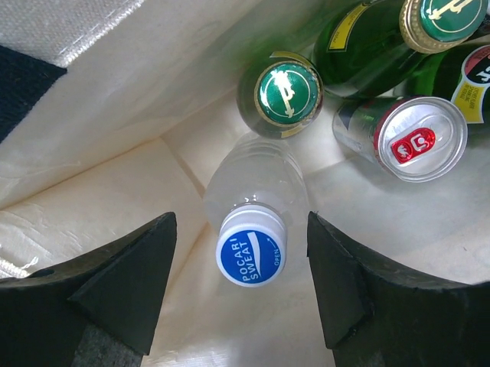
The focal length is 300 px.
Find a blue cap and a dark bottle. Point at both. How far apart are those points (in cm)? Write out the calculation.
Blue cap: at (250, 250), depth ≈ 12.2 cm
Dark bottle: at (377, 40), depth ≈ 16.0 cm
Offset across the image ≈ 12.4 cm
Depth offset = 16.0 − 12.2 = 3.8 cm
Distance = √(offset across the image² + depth offset²) = √(12.4² + 3.8²) = 13.0 cm
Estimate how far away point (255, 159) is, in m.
0.172
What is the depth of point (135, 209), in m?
0.187
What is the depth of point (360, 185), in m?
0.262
